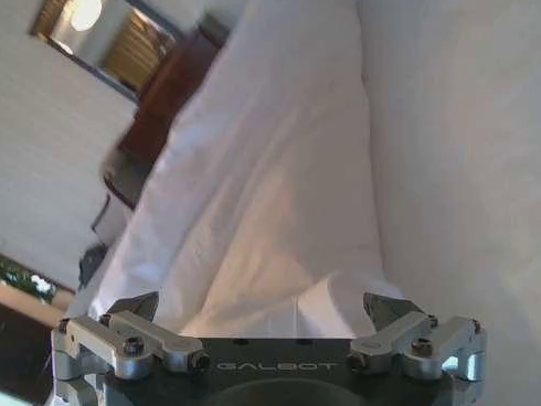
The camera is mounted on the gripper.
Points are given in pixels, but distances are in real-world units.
Can you estimate how far the spot at column 468, row 299 is from the spot at column 34, row 319? Answer in a sentence. distance from the spot at column 34, row 319 to the spot at column 468, row 299 is roughly 5.24 meters
I'd like the distance from the camera to the spot at column 468, row 299. Answer in a sentence. The depth of the spot at column 468, row 299 is 0.41 meters.
Estimate the camera's range to the spot at column 203, row 68. Answer in a sentence. As far as I can tell, the spot at column 203, row 68 is 2.84 meters from the camera.
Depth to the spot at column 18, row 286, please. Answer in a sentence. The spot at column 18, row 286 appears at a camera distance of 4.58 meters.
How much farther away does the spot at column 154, row 19 sit than the spot at column 265, row 10? Answer in a sentence. Behind the spot at column 265, row 10, at a greater camera distance, sits the spot at column 154, row 19, by 2.19 meters.
Am I right that the spot at column 481, row 14 is closer to the camera than the spot at column 34, row 319, or not? True or false? True
